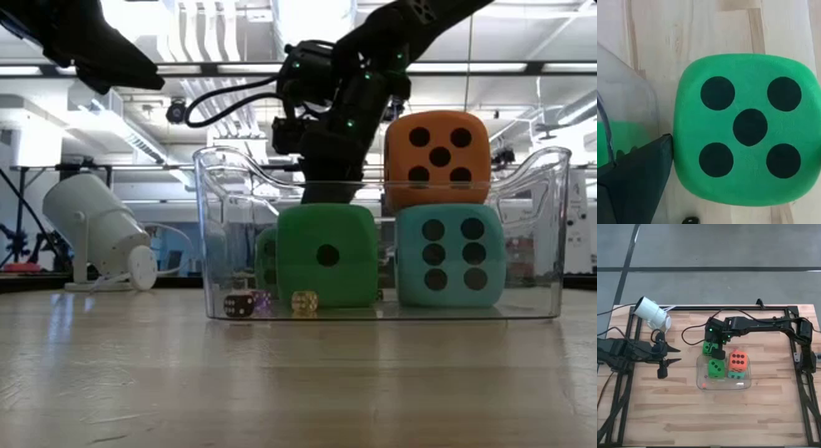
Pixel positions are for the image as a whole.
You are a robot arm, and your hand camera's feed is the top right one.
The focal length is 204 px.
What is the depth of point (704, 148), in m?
0.10
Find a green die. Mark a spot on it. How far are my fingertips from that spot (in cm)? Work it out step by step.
Where the fingertips would meet: at (752, 146), depth ≈ 10.9 cm
Green die: at (750, 128), depth ≈ 9.9 cm
Ahead = object depth - fingertip depth = 9.9 - 10.9 = -1.0 cm
Right of the fingertips ≈ -0.2 cm
Down from the fingertips ≈ -1.1 cm
Total distance = √(ahead² + right² + down²) = √((-1.0)² + (-0.2)² + (-1.1)²) = 1.5 cm
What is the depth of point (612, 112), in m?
0.18
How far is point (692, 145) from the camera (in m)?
0.10
